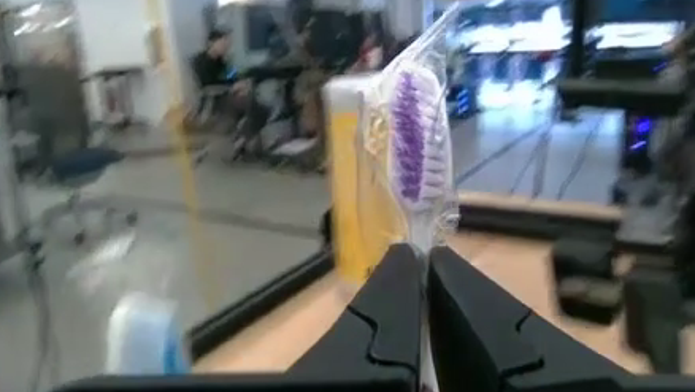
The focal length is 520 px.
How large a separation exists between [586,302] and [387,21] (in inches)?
199.33

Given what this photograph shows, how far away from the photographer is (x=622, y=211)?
644 millimetres

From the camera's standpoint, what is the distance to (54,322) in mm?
2304

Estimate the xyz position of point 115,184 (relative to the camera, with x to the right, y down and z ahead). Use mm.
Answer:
(-1927, -96, 4359)

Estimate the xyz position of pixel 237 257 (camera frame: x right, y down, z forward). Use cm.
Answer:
(-60.5, 33.9, 288.9)

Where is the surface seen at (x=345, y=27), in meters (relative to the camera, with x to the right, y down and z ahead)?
(-0.020, -1.637, 4.941)

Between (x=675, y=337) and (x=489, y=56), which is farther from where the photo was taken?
(x=489, y=56)

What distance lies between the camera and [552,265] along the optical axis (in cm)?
29.1

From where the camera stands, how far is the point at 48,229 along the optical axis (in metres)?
3.524

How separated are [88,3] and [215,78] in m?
1.227

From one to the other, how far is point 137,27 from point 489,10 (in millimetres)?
3212

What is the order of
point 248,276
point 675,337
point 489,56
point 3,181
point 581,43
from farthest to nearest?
point 489,56 → point 3,181 → point 248,276 → point 581,43 → point 675,337

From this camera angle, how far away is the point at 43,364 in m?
2.009

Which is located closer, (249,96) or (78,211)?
(78,211)

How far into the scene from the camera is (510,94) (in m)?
4.723

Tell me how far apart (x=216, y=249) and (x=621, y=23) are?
251.6cm

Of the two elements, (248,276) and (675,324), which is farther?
(248,276)

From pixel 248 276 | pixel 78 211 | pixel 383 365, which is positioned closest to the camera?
pixel 383 365

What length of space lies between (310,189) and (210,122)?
4.807ft

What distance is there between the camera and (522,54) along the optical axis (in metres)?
4.574

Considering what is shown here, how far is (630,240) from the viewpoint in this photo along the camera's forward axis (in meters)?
0.560

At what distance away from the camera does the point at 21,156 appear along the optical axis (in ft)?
10.495

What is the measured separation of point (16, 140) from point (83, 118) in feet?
1.665
